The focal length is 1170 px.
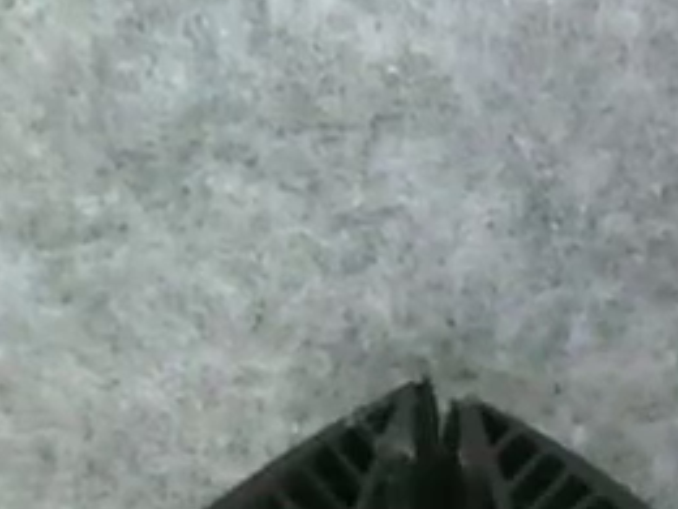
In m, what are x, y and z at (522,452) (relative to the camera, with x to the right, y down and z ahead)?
(0.019, 0.021, 0.121)

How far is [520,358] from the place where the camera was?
0.145 m

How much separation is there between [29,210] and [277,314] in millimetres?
31

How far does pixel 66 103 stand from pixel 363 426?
0.054 metres

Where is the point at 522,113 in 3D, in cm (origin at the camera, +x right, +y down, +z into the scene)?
(2.3, -1.8, 14.8)

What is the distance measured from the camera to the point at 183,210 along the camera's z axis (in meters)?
0.145

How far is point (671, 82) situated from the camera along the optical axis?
0.488ft

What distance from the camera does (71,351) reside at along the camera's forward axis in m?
0.144

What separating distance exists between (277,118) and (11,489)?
0.052 metres

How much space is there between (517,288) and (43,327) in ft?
0.184

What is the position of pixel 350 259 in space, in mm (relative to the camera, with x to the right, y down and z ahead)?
(1, 1, 146)

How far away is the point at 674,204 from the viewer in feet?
0.484

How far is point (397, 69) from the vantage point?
5.81 inches

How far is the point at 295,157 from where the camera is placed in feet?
0.480

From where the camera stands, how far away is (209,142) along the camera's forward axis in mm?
146

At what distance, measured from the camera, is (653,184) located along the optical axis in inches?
5.81

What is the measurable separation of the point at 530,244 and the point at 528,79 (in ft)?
0.069

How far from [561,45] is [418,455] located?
0.193 feet
